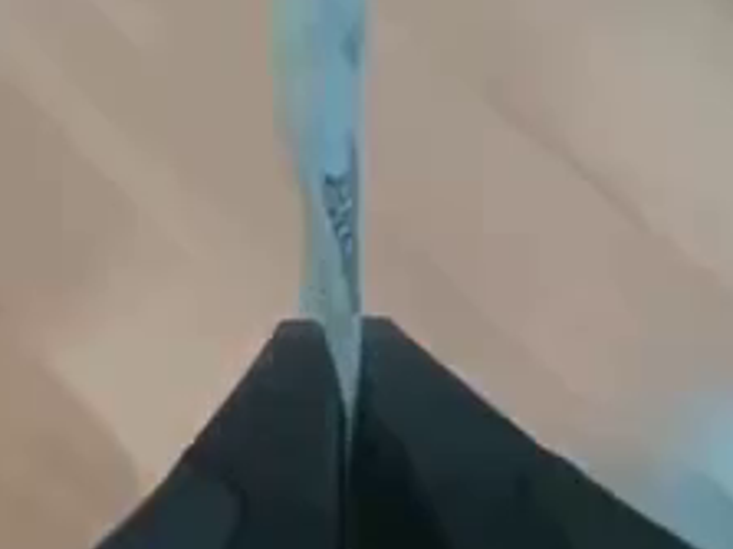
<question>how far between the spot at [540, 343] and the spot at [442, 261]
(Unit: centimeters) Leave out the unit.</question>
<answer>3.2</answer>
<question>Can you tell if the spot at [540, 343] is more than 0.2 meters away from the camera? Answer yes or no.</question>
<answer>yes</answer>
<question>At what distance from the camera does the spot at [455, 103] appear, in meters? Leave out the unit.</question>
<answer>0.300</answer>
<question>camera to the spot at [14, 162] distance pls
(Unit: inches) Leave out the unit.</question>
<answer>11.7</answer>
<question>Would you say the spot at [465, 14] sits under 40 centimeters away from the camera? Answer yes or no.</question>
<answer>yes</answer>
